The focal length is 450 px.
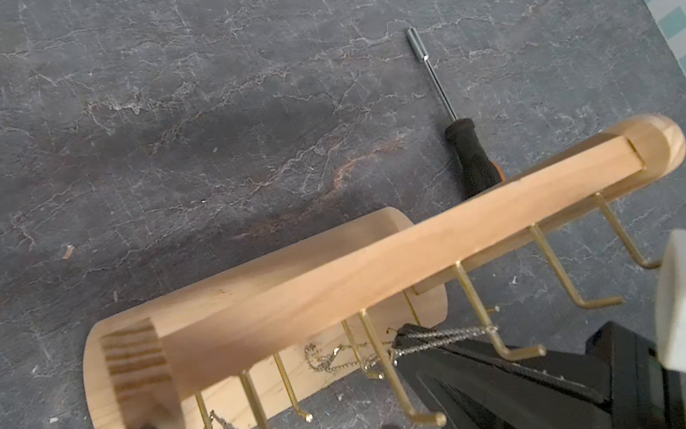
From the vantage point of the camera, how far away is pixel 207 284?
286mm

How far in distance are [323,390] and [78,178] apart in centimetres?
20.7

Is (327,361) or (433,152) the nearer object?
(327,361)

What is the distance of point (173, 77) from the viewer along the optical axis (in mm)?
330

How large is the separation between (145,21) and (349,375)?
0.291 m

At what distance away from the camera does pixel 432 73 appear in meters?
0.441

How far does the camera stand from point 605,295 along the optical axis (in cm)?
44.5

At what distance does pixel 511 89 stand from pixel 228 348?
455 millimetres

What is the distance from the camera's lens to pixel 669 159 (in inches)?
7.94

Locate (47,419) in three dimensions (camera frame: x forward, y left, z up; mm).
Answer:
(226, 161, -105)

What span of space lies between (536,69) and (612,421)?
0.414 metres

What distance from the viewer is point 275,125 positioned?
35.7 centimetres

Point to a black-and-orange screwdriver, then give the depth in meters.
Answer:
(464, 141), 0.414 meters

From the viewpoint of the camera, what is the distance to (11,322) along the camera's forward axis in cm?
23.1

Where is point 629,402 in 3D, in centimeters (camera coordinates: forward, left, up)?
(19.5, -10.5, -6.6)

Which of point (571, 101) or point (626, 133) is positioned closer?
point (626, 133)

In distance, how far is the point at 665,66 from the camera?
0.638m

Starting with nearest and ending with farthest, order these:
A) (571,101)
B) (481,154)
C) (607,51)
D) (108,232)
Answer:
1. (108,232)
2. (481,154)
3. (571,101)
4. (607,51)
